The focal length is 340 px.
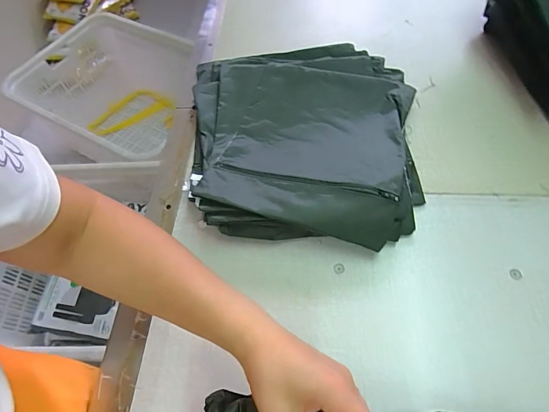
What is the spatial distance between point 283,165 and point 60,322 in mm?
877

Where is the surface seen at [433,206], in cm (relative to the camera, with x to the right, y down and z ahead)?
(22.6, 0.0, 48.3)

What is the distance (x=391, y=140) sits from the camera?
0.511 m

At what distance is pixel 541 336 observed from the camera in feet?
1.280

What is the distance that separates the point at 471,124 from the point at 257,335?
506mm

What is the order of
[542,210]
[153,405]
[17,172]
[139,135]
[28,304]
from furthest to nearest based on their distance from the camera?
[139,135] → [28,304] → [542,210] → [153,405] → [17,172]

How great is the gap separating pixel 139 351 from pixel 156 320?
0.135 feet

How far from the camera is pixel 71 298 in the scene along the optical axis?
1003 mm

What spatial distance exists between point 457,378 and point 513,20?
0.580 metres

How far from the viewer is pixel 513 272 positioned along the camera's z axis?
431 millimetres

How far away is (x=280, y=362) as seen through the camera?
0.835 feet

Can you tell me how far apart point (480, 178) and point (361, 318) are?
0.921ft

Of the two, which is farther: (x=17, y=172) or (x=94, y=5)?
(x=94, y=5)

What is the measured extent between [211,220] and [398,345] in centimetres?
27.5

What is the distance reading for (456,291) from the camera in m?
0.426

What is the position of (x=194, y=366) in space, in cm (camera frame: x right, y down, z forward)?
(-9.4, 18.9, 39.9)

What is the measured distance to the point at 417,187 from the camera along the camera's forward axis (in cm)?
49.6

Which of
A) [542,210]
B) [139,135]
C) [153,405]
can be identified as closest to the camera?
[153,405]

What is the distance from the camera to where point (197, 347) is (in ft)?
1.335

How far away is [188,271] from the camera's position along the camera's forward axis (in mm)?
291

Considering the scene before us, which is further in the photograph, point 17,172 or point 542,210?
point 542,210

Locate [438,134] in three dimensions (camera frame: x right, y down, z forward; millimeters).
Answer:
(267, -117, 553)

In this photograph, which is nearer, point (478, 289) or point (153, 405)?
point (153, 405)
